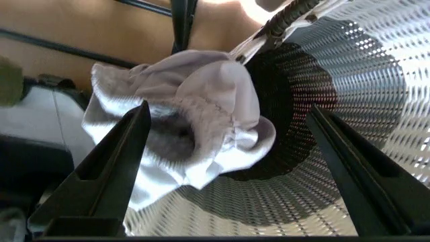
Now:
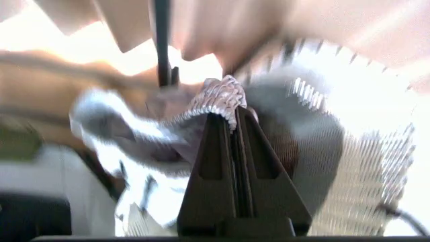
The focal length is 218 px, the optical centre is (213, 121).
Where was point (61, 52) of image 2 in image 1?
out of view
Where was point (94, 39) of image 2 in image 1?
out of view
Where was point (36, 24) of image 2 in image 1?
out of view
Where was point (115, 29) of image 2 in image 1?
out of view
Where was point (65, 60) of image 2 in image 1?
out of view
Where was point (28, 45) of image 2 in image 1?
out of view
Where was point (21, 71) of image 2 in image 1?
out of view
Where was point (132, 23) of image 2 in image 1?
out of view
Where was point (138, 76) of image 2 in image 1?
out of view
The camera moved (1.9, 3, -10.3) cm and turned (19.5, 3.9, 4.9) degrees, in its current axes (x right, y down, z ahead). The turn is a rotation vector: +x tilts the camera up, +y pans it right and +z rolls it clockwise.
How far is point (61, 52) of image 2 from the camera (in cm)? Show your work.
Match in image 1: out of view, so can't triangulate
Depth by eye ≈ 67.8 cm
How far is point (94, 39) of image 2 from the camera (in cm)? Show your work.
Match in image 1: out of view, so can't triangulate
Depth by eye ≈ 68.3 cm
